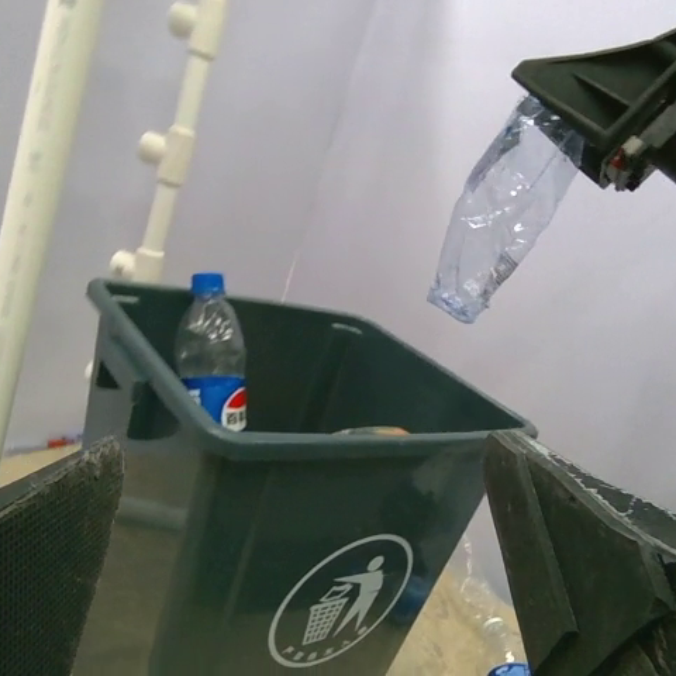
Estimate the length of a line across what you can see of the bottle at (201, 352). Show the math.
Real span ≈ 6.2 cm
Edge pixels: (175, 352), (245, 352)
Span in pixels = 245 − 175 = 70 px
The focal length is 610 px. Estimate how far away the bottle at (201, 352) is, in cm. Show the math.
Distance = focal length × real span ÷ span in pixels = 610 × 6.2 ÷ 70 = 54.0 cm
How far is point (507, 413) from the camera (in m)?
0.536
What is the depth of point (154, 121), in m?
0.818
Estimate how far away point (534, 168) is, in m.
0.383
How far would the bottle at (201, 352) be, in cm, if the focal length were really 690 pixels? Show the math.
Distance = focal length × real span ÷ span in pixels = 690 × 6.2 ÷ 70 = 61.1 cm
